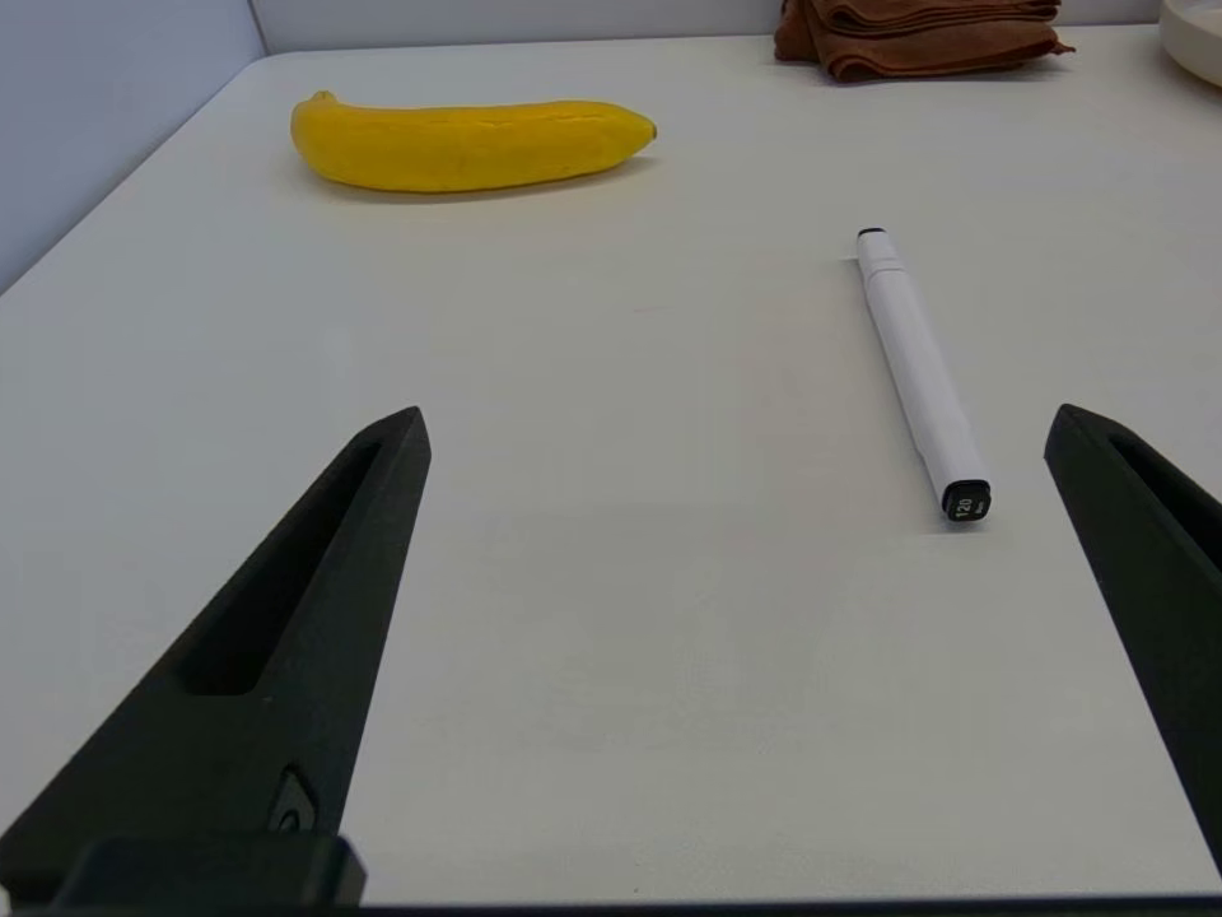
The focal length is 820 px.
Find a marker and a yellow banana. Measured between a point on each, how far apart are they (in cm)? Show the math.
Marker: at (932, 405), depth ≈ 25.5 cm
Yellow banana: at (507, 144), depth ≈ 38.6 cm
Offset in the image plane ≈ 20.9 cm
Depth offset = 38.6 - 25.5 = 13.1 cm
Distance = √(offset in the image plane² + depth offset²) = √(20.9² + 13.1²) = 24.7 cm
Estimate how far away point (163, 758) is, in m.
0.066
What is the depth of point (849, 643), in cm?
20.3
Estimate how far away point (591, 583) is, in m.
0.219
